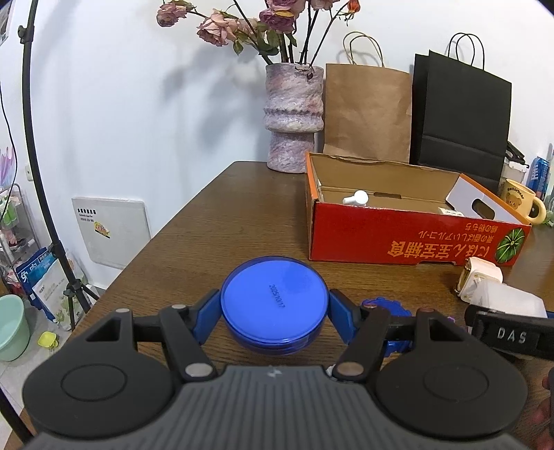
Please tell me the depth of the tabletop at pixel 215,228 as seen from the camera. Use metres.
0.336 metres
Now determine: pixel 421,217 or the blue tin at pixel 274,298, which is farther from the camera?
pixel 421,217
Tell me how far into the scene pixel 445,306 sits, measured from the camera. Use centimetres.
21.1 centimetres
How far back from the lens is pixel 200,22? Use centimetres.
49.2 centimetres
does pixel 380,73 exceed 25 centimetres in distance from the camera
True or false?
true
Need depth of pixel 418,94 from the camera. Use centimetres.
45.9 centimetres
